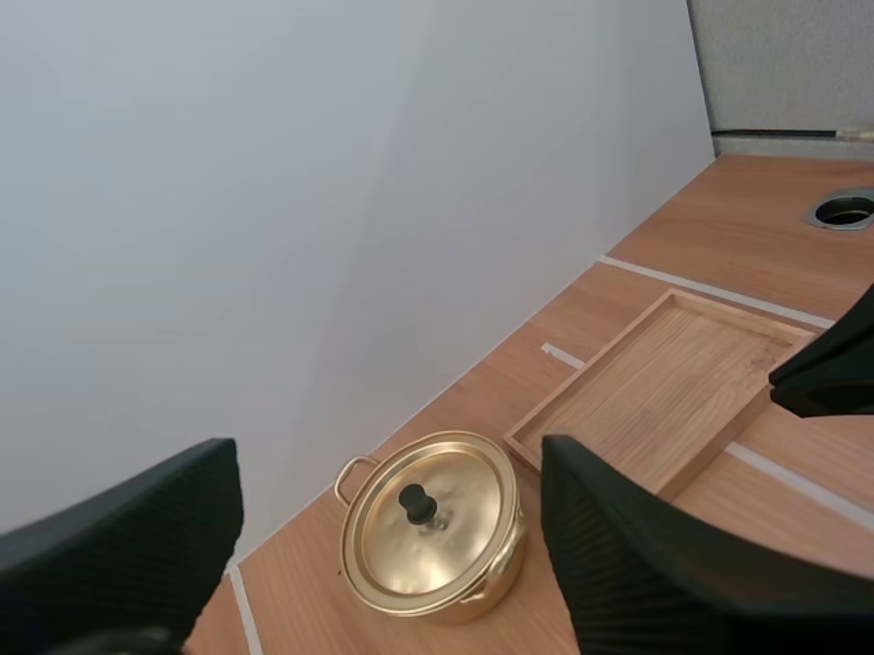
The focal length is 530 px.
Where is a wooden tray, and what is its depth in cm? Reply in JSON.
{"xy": [672, 389], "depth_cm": 51.4}
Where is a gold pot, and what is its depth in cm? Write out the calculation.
Position in the image: (432, 549)
Edge pixels: (423, 439), (440, 621)
Size in pixels = sqrt((440 - 423)^2 + (621 - 439)^2) = 183 px
Actual size: about 15.9 cm
Depth = focal length * actual size / size in pixels = 530 * 15.9 / 183 = 46.0 cm
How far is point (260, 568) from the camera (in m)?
0.591
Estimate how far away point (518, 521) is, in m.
0.391
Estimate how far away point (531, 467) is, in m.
0.513
